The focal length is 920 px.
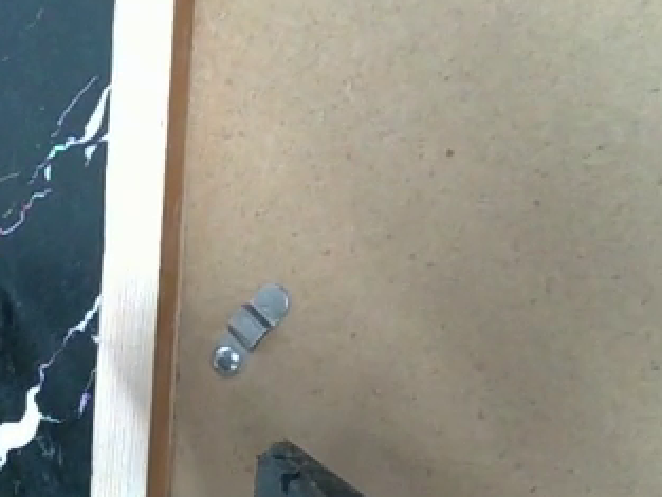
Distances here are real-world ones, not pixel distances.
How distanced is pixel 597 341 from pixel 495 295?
0.02 m

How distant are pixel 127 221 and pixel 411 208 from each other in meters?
0.06

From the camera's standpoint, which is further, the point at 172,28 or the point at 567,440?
the point at 172,28

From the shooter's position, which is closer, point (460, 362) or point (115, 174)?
point (460, 362)

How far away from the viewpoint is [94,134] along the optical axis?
0.729ft

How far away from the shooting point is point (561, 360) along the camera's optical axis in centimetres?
16.9

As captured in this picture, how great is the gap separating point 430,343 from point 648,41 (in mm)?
60

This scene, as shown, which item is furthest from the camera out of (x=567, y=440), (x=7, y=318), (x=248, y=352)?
(x=7, y=318)

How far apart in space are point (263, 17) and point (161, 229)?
47 mm

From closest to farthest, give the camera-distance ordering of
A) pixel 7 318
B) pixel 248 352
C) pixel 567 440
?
pixel 567 440 → pixel 248 352 → pixel 7 318

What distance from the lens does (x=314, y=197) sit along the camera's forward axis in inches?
7.40

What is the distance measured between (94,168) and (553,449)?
0.12m

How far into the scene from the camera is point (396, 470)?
17.8 cm

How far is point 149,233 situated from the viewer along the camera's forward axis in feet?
0.64

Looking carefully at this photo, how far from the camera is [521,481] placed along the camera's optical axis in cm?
17.0

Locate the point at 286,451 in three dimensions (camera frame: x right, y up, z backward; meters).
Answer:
(-0.007, -0.030, -0.137)

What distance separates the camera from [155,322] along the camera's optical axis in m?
0.20

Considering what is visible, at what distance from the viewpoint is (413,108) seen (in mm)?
182

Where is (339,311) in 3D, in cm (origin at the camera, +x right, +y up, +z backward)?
(0.1, -1.2, -18.4)

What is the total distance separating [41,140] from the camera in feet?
0.75

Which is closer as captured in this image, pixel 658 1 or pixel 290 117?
pixel 658 1

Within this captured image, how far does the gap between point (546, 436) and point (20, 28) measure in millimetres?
161

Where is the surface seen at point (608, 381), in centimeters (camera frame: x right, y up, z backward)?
(4.5, -2.3, -16.6)
